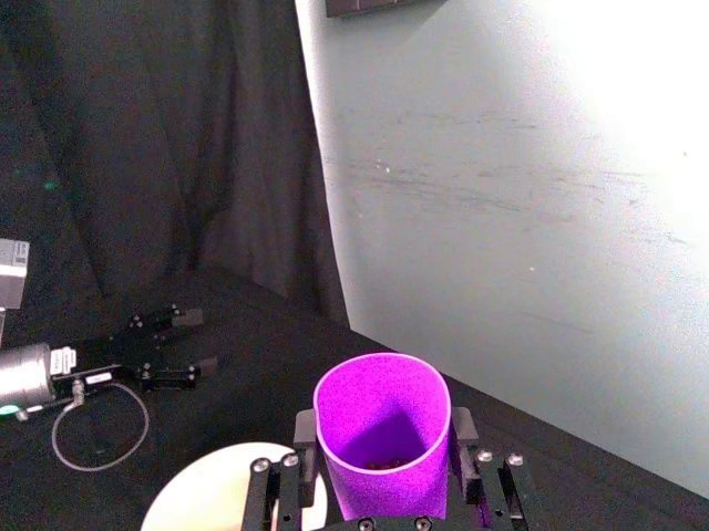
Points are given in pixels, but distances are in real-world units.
Between pixel 613,413 and pixel 217,240, the distance is 84 cm.
Pixel 489,495 appears at a camera distance of 13 cm.
Between pixel 544,27 and pixel 490,366, the distance is 61 cm.
From the viewpoint of this photo, pixel 217,240 is 98 cm away.
The camera sees pixel 279,31 at a depth of 87 cm.
From the viewpoint of this photo, pixel 613,413 is 73 cm away.
